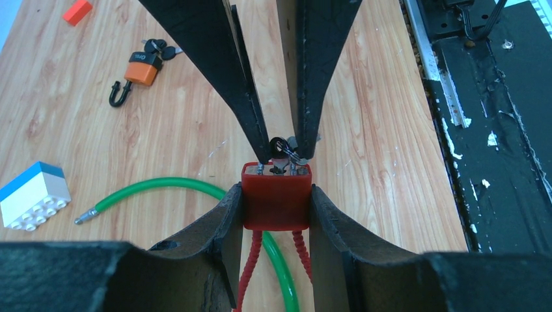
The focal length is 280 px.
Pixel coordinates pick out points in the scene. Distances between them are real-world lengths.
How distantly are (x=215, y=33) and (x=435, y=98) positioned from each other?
0.28 m

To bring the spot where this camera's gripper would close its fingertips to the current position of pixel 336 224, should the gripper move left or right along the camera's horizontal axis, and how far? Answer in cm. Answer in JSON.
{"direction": "right", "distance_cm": 2.0}

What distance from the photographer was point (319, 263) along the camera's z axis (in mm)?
104

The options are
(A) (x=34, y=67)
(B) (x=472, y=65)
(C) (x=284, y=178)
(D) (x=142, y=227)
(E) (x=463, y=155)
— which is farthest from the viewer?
(A) (x=34, y=67)

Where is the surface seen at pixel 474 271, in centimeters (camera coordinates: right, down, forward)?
(2.3, 1.3, 3.3)

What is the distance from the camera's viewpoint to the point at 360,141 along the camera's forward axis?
293 millimetres

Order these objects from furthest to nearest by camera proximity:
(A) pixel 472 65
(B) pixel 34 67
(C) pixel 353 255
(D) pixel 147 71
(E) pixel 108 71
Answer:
(B) pixel 34 67, (E) pixel 108 71, (D) pixel 147 71, (A) pixel 472 65, (C) pixel 353 255

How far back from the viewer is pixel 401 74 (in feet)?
1.01

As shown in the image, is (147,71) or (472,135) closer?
(472,135)

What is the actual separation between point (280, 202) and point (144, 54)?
0.36m

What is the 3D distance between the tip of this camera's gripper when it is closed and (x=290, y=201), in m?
0.02

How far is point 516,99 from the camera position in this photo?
0.27 meters

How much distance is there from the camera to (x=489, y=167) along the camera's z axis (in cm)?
25.4

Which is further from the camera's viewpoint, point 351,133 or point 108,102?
point 108,102

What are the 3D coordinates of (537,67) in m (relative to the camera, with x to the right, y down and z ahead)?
(0.249, -0.088, 0.271)

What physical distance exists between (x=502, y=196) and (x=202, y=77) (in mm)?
360

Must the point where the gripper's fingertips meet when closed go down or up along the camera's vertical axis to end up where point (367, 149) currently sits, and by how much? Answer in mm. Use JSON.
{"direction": "up", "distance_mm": 27}

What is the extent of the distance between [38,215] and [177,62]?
26.6 centimetres

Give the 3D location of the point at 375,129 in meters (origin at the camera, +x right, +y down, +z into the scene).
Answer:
(0.099, -0.031, 0.294)

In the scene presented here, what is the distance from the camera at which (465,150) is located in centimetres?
26.5

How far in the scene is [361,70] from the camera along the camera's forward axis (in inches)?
12.74

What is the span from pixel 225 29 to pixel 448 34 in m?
0.32

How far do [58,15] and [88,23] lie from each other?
94 mm

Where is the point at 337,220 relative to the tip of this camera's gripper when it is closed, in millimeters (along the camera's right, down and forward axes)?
(21, 4, -51)

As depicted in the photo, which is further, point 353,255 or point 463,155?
point 463,155

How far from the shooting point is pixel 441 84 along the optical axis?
0.29 m

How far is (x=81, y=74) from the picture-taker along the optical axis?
451 millimetres
